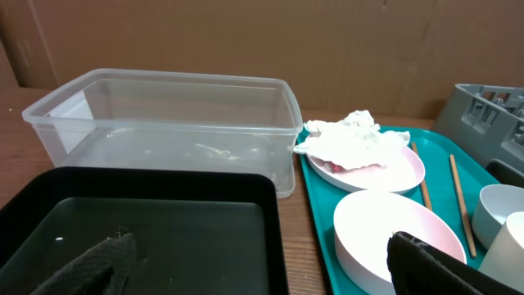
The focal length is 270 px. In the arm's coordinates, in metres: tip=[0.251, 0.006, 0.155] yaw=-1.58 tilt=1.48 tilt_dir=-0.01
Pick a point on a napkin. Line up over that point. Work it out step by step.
Napkin: pixel (352, 134)
Spot straight below the gripper: below the picture
Error right in the picture ~ 0.153 m
Error up in the picture ~ 0.311 m
Picture right, in the arm's axes = (cos(yaw), sin(yaw)) = (cos(-1.58), sin(-1.58)) = (-0.009, -1.000)
Picture up, in the arm's axes = (-sin(yaw), cos(yaw)) = (1.000, -0.009)
Move = error right * picture right + error up * picture up = 0.153 * (-0.009, -1.000) + 0.311 * (1.000, -0.009) = (0.310, -0.156) m
New position = tip + move = (0.251, 0.006) + (0.310, -0.156) = (0.561, -0.150) m
Length of the move = sqrt(0.310**2 + (-0.156)**2) = 0.347 m
Lined up before the move (within 0.02 m)? 0.347 >= 0.02, so no
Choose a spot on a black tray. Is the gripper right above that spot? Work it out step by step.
Black tray: pixel (147, 229)
Spot straight below the gripper: below the picture
Error right in the picture ~ -0.113 m
Error up in the picture ~ 0.140 m
Picture right, in the arm's axes = (cos(yaw), sin(yaw)) = (cos(-1.58), sin(-1.58)) = (-0.009, -1.000)
Picture up, in the arm's axes = (-sin(yaw), cos(yaw)) = (1.000, -0.009)
Move = error right * picture right + error up * picture up = -0.113 * (-0.009, -1.000) + 0.140 * (1.000, -0.009) = (0.141, 0.112) m
New position = tip + move = (0.251, 0.006) + (0.141, 0.112) = (0.392, 0.118) m
Length of the move = sqrt(0.141**2 + 0.112**2) = 0.180 m
Lined up (within 0.02 m)? 0.180 >= 0.02, so no
